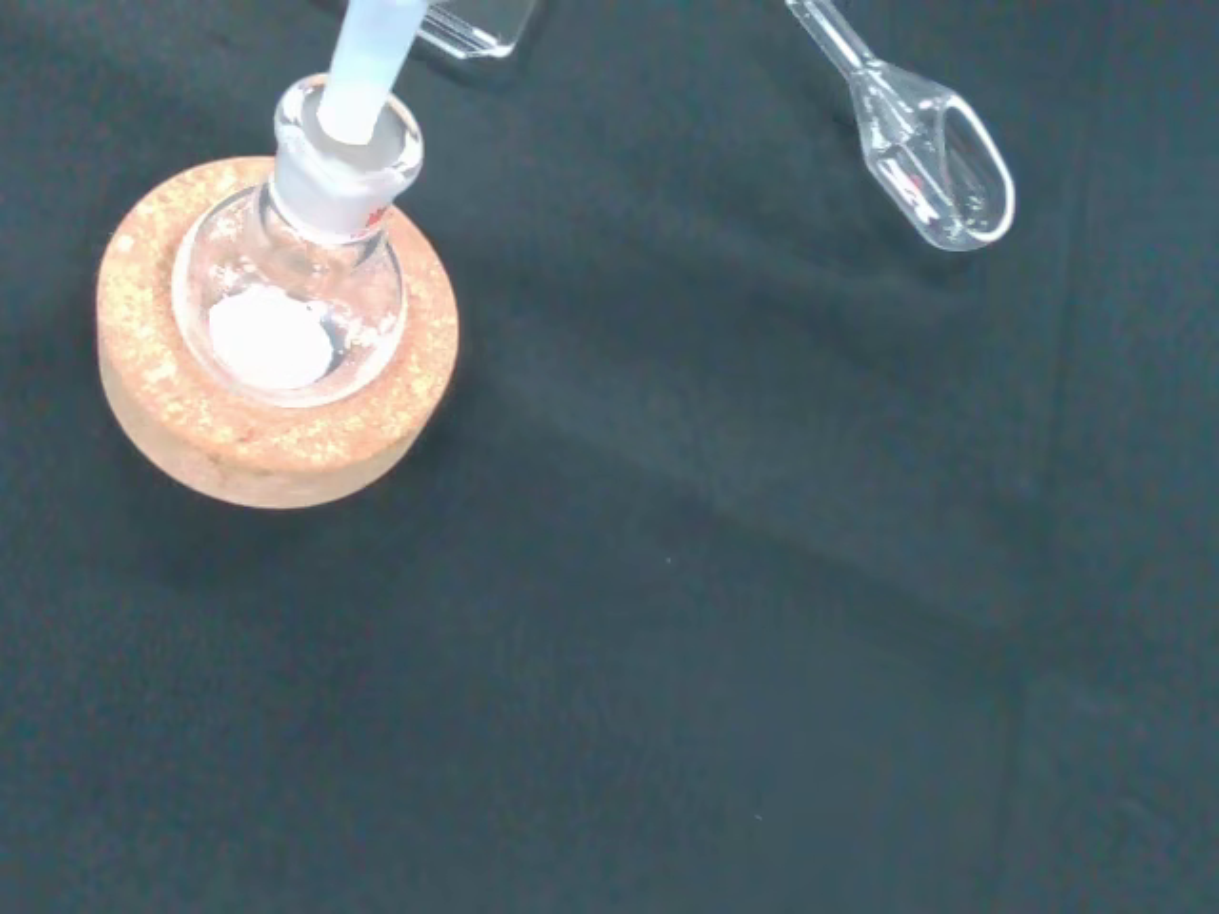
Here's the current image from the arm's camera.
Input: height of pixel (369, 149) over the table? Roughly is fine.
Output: roughly 9 cm
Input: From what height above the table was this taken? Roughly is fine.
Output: roughly 27 cm
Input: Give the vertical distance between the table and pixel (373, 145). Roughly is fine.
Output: roughly 9 cm
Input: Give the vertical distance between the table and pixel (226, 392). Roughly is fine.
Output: roughly 3 cm
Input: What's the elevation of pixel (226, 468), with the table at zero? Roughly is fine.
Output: roughly 2 cm
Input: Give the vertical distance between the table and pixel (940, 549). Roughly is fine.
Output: roughly 0 cm
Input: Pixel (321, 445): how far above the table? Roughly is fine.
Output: roughly 3 cm
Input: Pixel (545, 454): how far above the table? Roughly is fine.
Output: roughly 0 cm
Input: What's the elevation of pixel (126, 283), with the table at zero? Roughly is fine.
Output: roughly 3 cm
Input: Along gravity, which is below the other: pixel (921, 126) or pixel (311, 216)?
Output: pixel (921, 126)
